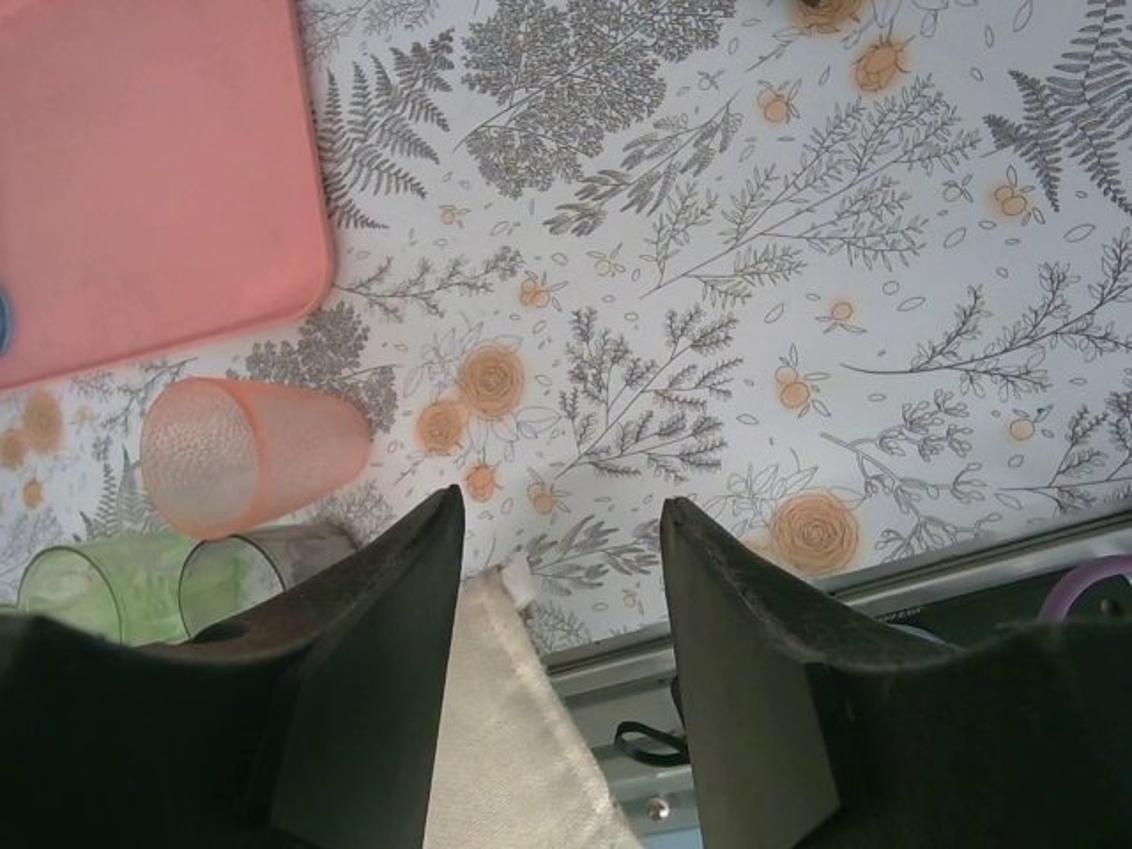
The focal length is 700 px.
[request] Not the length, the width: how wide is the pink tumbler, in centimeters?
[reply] 6.7 cm
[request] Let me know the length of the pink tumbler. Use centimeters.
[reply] 11.1 cm
